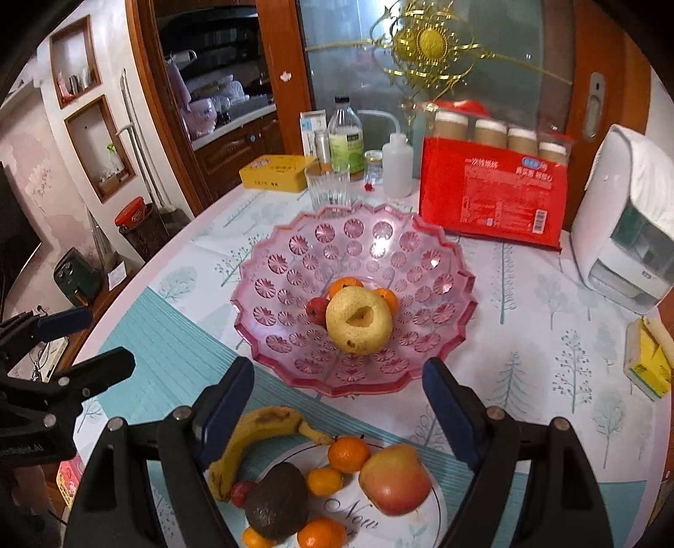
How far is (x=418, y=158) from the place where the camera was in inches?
19.75

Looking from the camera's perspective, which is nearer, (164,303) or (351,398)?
(351,398)

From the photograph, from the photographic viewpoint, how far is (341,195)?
0.458 m

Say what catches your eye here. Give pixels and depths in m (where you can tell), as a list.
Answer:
- white plate [425, 522]
- red-yellow apple [396, 480]: 0.157 m
- small red fruit [315, 311]: 0.303 m
- yellow pear [358, 320]: 0.253 m

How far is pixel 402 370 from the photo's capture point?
21.8 centimetres

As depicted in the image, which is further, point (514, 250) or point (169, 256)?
point (169, 256)

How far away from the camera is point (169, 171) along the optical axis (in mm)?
1047

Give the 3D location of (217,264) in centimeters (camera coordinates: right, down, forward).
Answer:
(-21.3, -4.6, 42.1)

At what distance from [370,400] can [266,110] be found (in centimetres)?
175.5

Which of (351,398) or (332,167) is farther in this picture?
(332,167)

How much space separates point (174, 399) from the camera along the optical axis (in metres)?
0.270

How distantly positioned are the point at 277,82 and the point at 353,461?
0.782 metres

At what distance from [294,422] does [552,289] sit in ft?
1.397

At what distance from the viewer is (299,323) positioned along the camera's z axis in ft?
1.022

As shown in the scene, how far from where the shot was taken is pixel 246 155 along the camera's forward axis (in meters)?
1.376

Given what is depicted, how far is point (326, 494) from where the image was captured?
7.22 inches

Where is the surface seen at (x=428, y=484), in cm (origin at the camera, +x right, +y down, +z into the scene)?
(7.5, 16.0, 15.8)

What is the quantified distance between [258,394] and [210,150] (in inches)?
54.07
